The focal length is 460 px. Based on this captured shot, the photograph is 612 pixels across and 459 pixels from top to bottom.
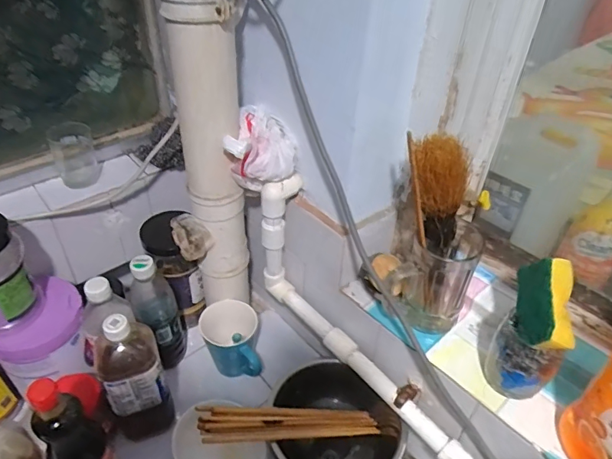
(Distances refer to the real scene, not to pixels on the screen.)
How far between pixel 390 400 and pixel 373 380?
3.3cm

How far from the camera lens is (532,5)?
483mm

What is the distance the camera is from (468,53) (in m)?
0.534

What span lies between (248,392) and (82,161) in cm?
46.8

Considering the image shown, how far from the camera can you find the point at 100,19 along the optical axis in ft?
2.161

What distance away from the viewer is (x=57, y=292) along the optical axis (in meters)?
0.633

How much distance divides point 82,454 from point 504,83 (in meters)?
0.647

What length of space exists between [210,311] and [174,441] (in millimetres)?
200

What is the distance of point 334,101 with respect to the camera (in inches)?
20.59

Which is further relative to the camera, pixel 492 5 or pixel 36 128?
pixel 36 128

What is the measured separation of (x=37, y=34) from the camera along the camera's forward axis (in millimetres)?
616

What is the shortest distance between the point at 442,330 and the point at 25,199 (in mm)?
622

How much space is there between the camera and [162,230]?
76.2 cm

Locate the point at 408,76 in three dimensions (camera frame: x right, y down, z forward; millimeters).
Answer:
(115, -173, 533)

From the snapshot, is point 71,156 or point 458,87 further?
point 71,156

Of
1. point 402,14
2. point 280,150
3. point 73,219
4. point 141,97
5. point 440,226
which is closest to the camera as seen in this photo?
point 402,14

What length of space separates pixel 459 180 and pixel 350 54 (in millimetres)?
174

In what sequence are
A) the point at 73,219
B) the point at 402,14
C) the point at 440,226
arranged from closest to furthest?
the point at 402,14 → the point at 440,226 → the point at 73,219

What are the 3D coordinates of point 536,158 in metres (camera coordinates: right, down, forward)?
(0.287, -0.088, 0.598)

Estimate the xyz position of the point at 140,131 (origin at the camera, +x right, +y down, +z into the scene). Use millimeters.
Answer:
(-276, -164, 756)

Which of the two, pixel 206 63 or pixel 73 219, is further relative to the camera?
pixel 73 219

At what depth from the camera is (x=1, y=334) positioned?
23.21 inches

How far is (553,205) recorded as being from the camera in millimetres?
635
